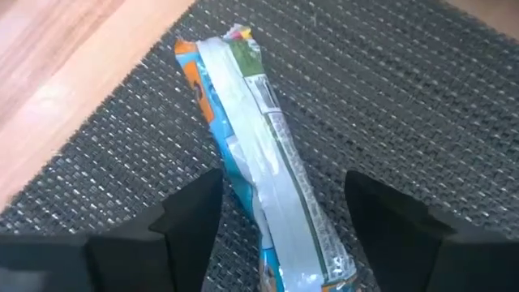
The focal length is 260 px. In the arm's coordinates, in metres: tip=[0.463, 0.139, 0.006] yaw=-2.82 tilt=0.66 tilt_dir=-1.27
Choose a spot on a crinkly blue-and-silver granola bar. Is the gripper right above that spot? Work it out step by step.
Crinkly blue-and-silver granola bar: pixel (259, 162)
Spot straight below the gripper: (284, 190)
Gap right in the picture ≈ -0.011 m
Gap up in the picture ≈ 0.007 m
Picture right, in the arm's axes = (cos(yaw), sin(yaw)) = (cos(-2.82), sin(-2.82)) = (-0.949, -0.316)
Picture up, in the arm's axes = (-sin(yaw), cos(yaw)) = (0.316, -0.949)
Move = gap right × picture right + gap up × picture up = -0.011 × (-0.949, -0.316) + 0.007 × (0.316, -0.949) = (0.013, -0.003) m
Target = tip + move = (0.463, 0.139) + (0.013, -0.003) = (0.476, 0.136) m
Distance to move = √(0.013² + (-0.003)²) = 0.013 m
Lined up (within 0.02 m)? 0.013 < 0.02, so yes
